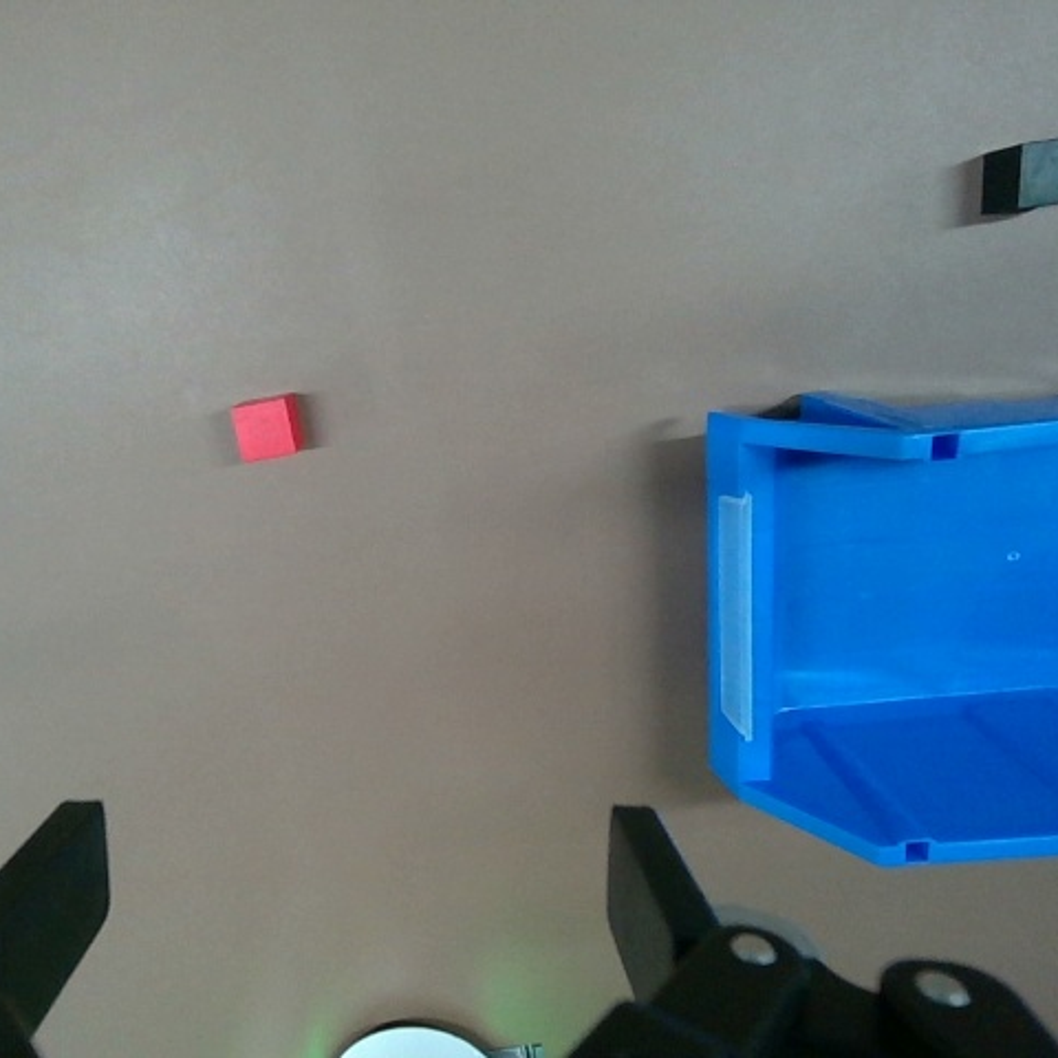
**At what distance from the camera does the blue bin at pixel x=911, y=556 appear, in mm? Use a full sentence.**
In camera coordinates, the blue bin at pixel x=911, y=556 has a depth of 576mm.

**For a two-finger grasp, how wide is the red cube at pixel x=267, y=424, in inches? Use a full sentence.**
The red cube at pixel x=267, y=424 has a width of 1.6in.

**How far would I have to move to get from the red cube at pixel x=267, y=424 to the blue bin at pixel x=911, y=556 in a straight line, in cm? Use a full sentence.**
Going straight from the red cube at pixel x=267, y=424 to the blue bin at pixel x=911, y=556 covers 44.0cm.

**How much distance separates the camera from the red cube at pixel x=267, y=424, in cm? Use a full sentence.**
Seen from the camera, the red cube at pixel x=267, y=424 lies at a depth of 53.6cm.

